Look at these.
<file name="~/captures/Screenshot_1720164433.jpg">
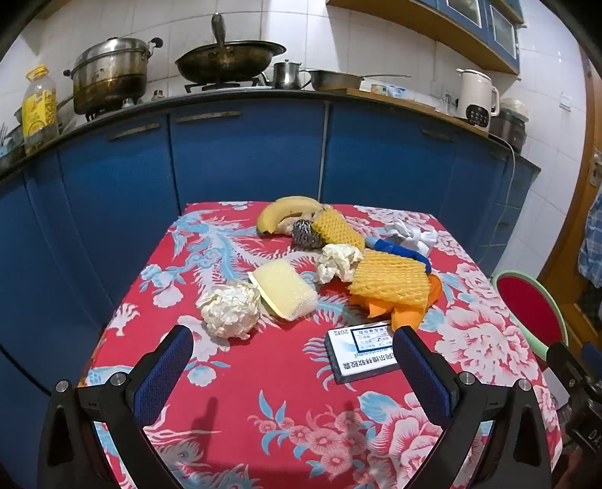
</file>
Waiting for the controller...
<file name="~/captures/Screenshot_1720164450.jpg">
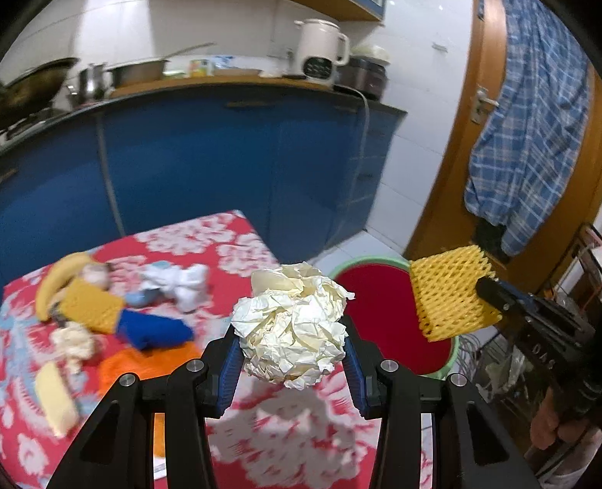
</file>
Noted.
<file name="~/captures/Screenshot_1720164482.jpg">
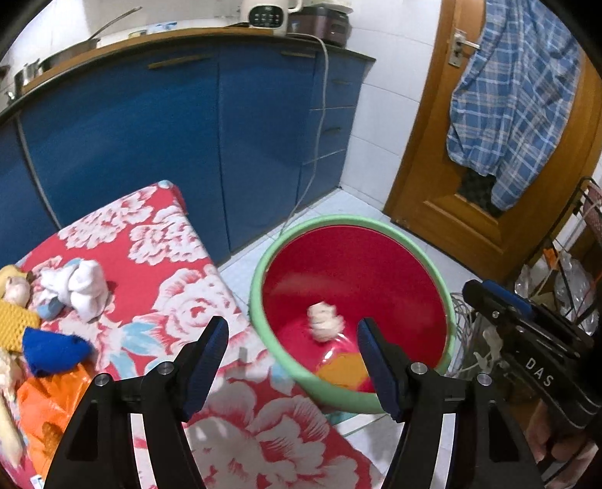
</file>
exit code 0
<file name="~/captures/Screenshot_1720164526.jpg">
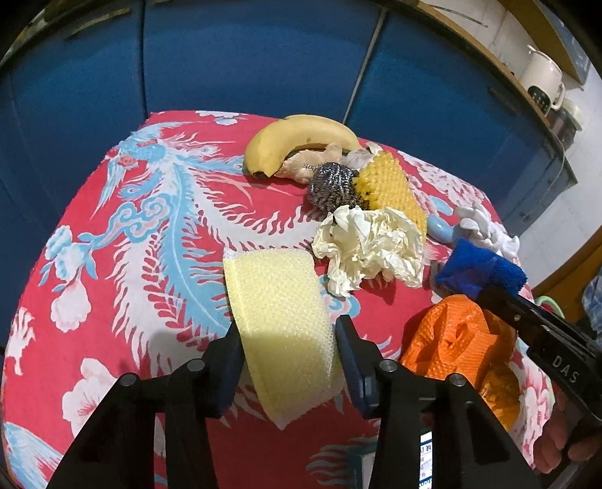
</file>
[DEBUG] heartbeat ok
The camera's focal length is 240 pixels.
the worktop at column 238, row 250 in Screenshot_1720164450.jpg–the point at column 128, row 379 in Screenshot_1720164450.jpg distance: 0.311 m
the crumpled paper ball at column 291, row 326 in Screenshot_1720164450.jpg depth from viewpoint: 0.095 m
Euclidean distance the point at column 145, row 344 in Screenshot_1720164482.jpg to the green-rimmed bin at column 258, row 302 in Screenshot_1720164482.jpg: 0.113 m
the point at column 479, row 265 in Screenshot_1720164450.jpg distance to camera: 0.169 m
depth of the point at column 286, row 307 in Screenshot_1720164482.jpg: 0.393 m
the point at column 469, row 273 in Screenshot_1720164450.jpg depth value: 0.171 m
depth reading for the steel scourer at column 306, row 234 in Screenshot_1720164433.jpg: 0.338 m
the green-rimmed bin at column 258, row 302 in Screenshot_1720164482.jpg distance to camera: 0.215 m
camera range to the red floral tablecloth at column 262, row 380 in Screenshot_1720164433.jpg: 0.182 m
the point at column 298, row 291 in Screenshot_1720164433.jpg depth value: 0.252 m
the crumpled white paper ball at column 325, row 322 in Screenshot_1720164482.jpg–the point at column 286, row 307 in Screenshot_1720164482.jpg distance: 0.090 m
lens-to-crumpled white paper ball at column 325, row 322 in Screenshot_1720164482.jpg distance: 0.431 m
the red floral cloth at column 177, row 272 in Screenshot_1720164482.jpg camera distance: 0.213 m
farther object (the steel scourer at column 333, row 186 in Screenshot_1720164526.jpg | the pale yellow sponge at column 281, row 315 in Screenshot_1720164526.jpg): The steel scourer
